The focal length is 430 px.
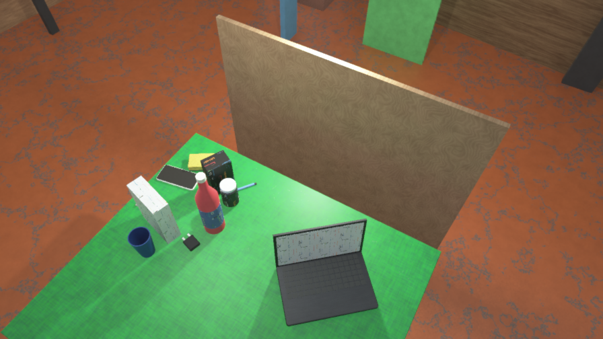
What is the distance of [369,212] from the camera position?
2032mm

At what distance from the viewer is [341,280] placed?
1421mm

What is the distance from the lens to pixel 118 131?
273.3 centimetres

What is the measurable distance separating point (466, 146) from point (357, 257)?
52.7cm

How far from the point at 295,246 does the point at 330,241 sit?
114 millimetres

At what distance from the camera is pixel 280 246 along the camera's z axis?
1.36 meters

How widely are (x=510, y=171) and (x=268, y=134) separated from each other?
60.58 inches

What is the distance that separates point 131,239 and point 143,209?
10.4 centimetres

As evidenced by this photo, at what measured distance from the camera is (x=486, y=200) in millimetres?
2463

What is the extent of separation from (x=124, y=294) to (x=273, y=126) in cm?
92.6

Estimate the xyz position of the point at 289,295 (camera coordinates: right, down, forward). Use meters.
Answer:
(-0.038, 0.408, 1.388)

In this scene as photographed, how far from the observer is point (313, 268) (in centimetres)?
144.5

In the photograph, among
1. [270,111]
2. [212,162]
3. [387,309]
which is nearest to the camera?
[387,309]

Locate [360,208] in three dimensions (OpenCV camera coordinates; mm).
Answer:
(281, 184, 2046)

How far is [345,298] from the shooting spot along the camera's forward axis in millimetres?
1385

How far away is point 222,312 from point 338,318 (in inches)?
14.57

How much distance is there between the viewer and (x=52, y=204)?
239.9 cm

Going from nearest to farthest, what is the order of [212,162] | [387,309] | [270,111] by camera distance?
[387,309], [212,162], [270,111]

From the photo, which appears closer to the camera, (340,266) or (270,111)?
(340,266)

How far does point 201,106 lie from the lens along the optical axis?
2.88m

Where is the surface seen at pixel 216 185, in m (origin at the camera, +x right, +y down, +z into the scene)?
(-0.314, 0.058, 1.582)

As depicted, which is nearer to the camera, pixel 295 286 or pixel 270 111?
pixel 295 286
